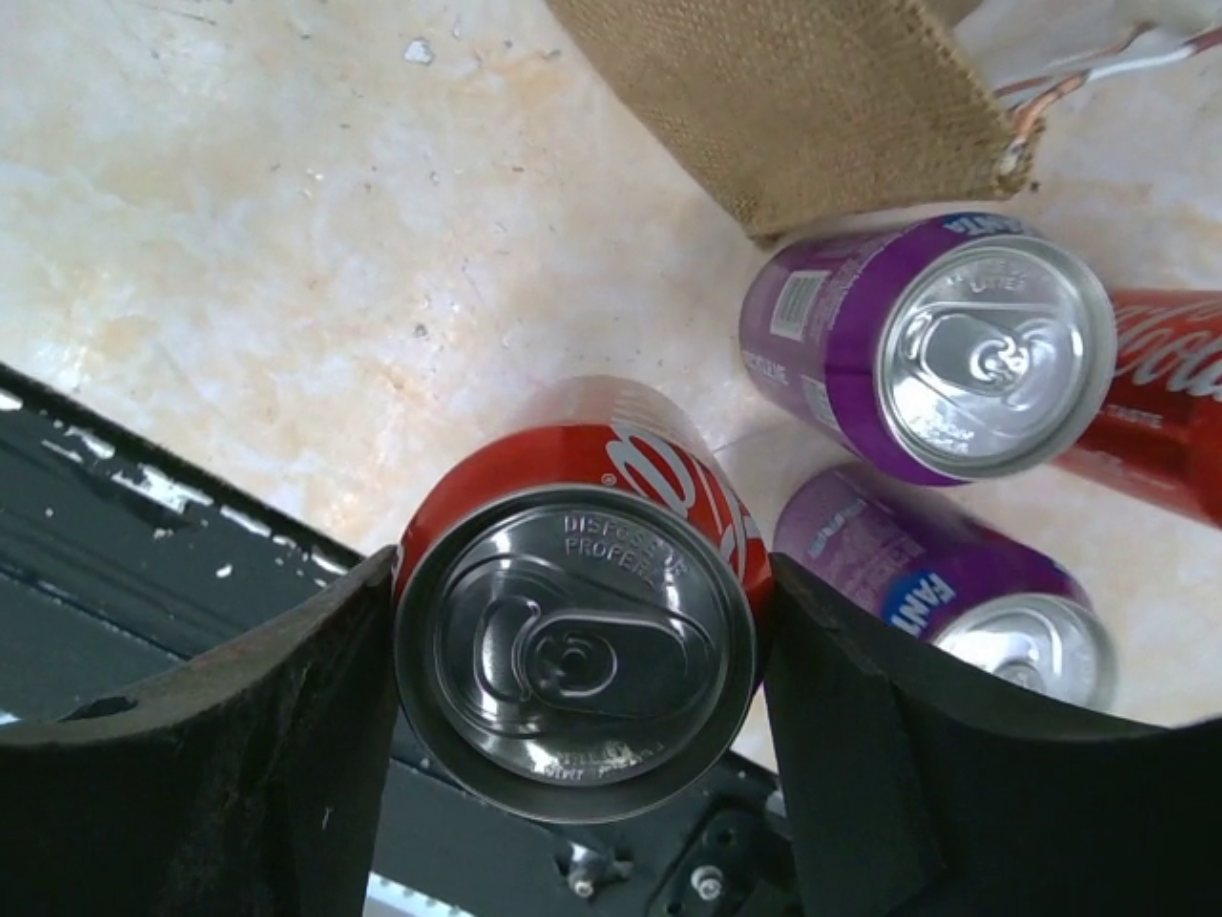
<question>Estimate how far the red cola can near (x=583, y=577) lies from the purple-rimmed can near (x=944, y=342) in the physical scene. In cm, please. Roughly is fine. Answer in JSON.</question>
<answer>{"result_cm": 10}</answer>
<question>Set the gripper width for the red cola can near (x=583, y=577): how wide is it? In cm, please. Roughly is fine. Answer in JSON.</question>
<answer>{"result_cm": 6}</answer>
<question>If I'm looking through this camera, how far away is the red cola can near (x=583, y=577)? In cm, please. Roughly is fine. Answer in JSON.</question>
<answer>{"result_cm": 11}</answer>
